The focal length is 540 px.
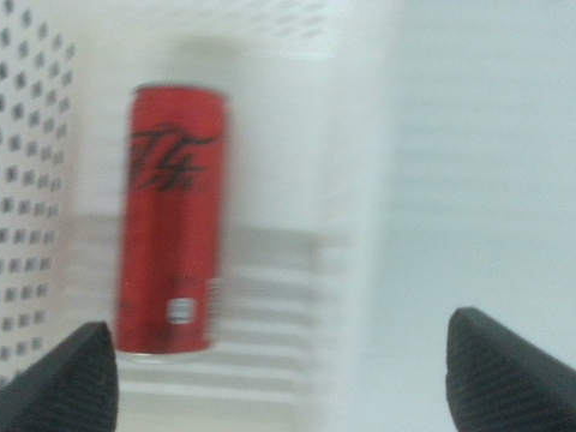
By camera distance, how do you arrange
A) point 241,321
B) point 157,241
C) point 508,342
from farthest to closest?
point 241,321, point 157,241, point 508,342

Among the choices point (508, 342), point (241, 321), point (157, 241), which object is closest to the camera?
point (508, 342)

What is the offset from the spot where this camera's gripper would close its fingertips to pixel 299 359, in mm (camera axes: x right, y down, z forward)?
(7, 54, 204)

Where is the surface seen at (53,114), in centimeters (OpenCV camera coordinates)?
(-12.8, -5.6, 29.5)

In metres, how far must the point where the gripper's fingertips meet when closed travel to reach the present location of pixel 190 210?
0.15

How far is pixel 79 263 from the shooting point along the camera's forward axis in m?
0.32

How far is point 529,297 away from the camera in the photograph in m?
0.33

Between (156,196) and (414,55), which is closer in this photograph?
(156,196)

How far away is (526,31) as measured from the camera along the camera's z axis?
1.132ft

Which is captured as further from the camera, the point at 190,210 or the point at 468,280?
the point at 468,280

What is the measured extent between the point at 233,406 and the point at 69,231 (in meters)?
0.14

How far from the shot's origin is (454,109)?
343mm

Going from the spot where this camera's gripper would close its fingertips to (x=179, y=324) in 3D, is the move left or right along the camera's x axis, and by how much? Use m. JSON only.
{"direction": "left", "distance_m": 0.052}

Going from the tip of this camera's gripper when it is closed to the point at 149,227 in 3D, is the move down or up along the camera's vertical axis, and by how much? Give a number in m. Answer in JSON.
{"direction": "up", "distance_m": 0.026}

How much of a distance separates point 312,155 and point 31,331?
0.19 meters

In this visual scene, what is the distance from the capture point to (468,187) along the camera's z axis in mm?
339

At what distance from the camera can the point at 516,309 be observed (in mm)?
332

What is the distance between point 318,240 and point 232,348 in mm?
82

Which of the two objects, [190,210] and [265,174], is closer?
[190,210]

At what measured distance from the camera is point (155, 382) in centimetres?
32.7

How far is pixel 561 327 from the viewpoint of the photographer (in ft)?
1.08

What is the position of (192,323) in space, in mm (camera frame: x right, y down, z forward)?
(-46, 52, 263)

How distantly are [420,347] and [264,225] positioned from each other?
11.9 centimetres

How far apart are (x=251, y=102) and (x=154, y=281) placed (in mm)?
124

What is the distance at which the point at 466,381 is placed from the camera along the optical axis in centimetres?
11.1

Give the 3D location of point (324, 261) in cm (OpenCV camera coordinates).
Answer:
(2.2, 2.7, 32.7)
